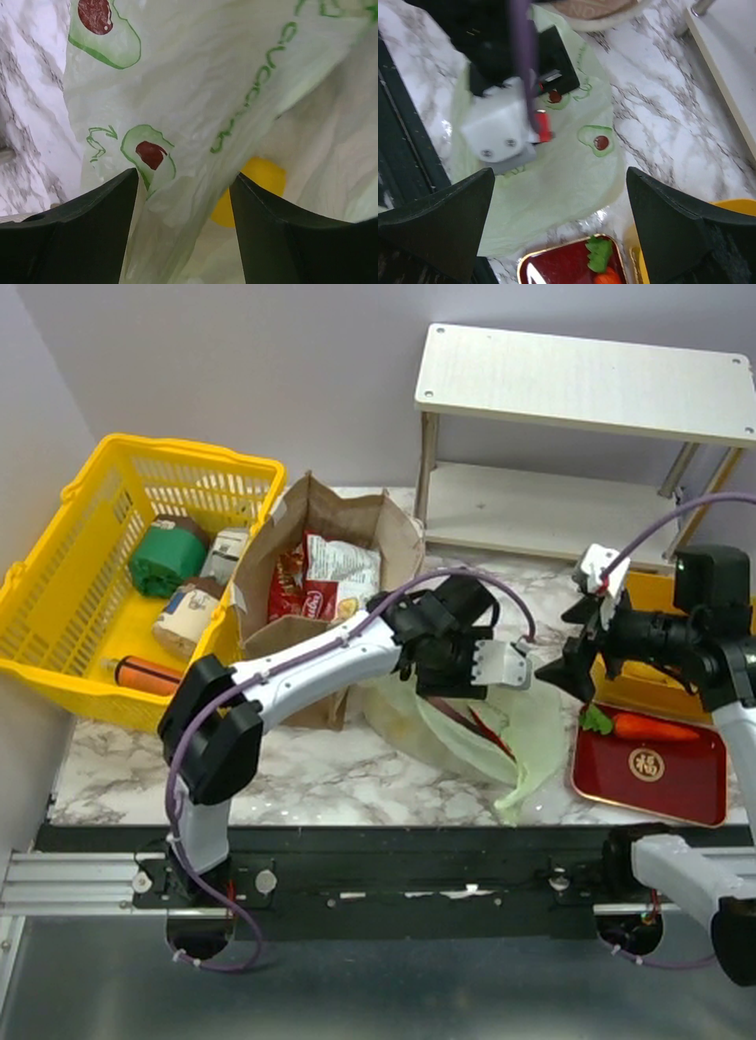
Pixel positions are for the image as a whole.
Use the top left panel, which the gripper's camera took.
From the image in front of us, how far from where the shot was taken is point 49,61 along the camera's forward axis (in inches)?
11.03

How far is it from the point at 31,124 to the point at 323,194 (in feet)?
1.284

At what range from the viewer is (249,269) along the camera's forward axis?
0.100 metres

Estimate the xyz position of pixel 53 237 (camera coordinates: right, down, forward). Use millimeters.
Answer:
(-37, 25, 61)

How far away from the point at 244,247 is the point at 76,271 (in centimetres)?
7.1

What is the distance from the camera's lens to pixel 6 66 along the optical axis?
30.2cm

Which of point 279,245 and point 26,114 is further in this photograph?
point 26,114

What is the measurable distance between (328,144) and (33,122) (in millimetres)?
376

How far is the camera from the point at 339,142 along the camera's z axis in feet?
0.734

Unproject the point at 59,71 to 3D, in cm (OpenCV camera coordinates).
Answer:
(-16.2, -9.0, 28.2)

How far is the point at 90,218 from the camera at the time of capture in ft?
0.271

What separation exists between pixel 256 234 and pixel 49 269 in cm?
6.9

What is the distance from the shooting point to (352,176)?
23.3 centimetres

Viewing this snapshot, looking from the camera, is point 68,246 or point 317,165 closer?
point 68,246

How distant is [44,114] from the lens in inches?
12.41

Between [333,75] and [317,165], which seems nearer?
[333,75]

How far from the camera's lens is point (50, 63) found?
28.0 cm
